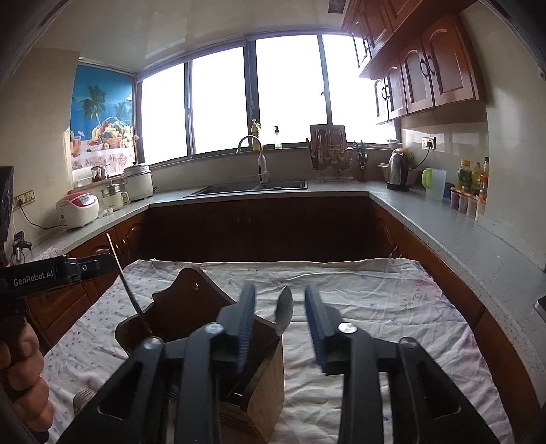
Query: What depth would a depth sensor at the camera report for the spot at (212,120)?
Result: 1.72 metres
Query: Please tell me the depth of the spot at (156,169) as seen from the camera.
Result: 1.81 metres
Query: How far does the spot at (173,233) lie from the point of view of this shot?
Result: 1.31 metres
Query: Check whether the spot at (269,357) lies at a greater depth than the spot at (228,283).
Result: no
